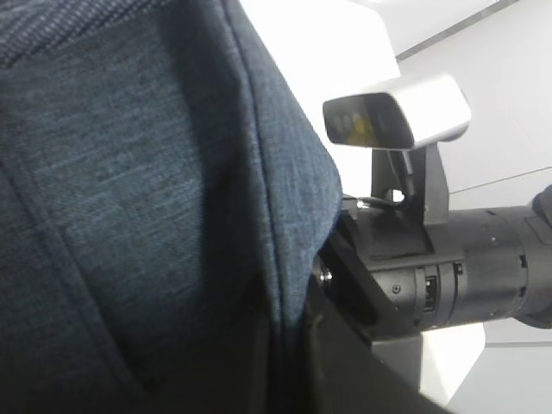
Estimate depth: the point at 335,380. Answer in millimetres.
About 70 millimetres from the camera.
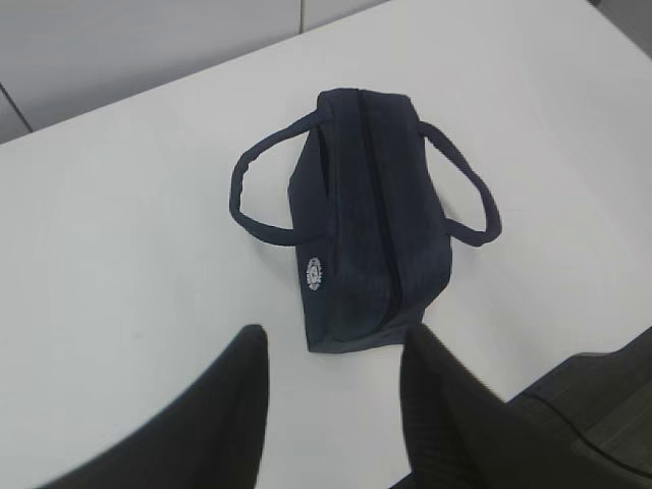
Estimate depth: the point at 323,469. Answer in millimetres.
About 498 millimetres from the camera.
